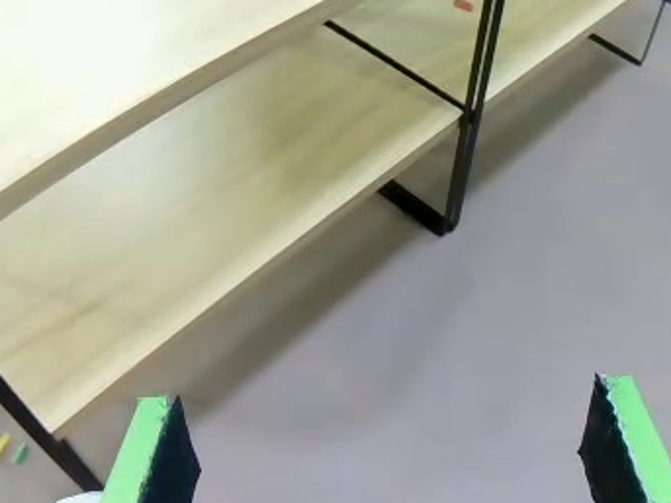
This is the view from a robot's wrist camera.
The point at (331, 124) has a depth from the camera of 553 millimeters.
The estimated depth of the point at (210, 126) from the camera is 551 millimeters.
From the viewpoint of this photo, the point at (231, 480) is 544 millimeters away.
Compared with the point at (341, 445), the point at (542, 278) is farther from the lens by 99 millimeters.
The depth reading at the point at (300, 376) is 601 millimeters.
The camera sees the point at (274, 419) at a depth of 576 millimeters.
